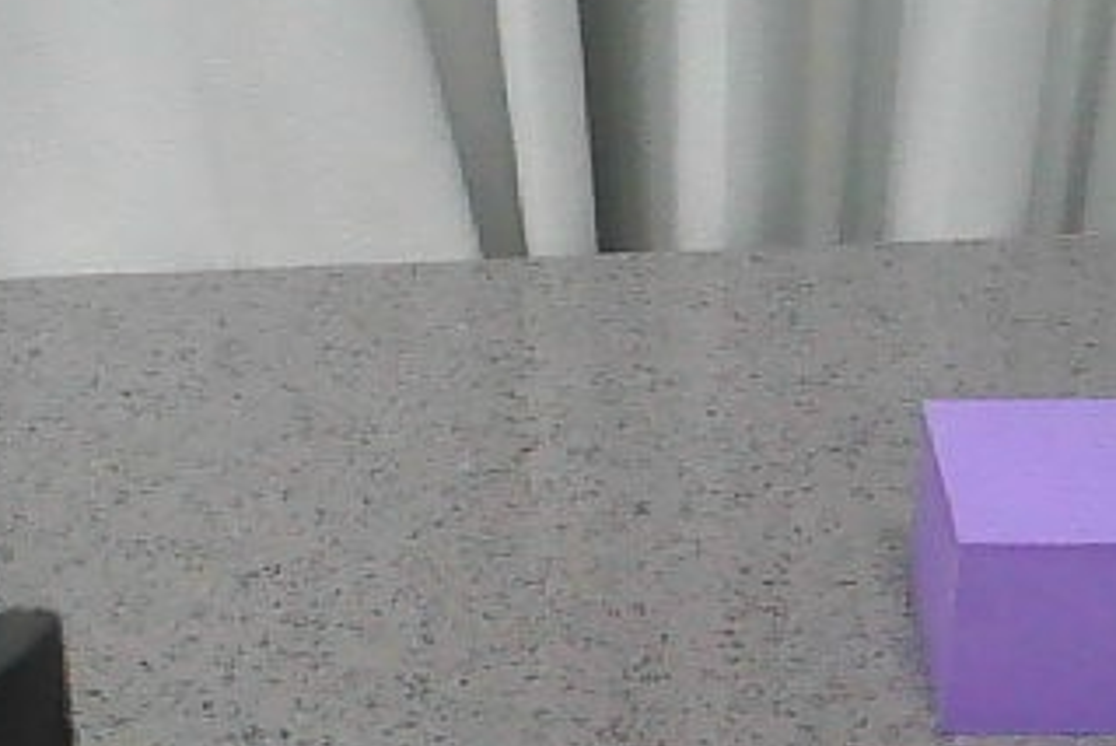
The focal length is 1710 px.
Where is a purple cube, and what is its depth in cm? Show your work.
Position in the image: (1068, 541)
Edge pixels: (1068, 401), (1068, 730)
Span in pixels = 730 - 401 = 329 px
Physical span: about 8.2 cm
Distance = focal length * physical span / span in pixels = 1710 * 8.2 / 329 = 42.6 cm
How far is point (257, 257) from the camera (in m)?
0.65
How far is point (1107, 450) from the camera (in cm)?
42.6
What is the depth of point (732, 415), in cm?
55.1
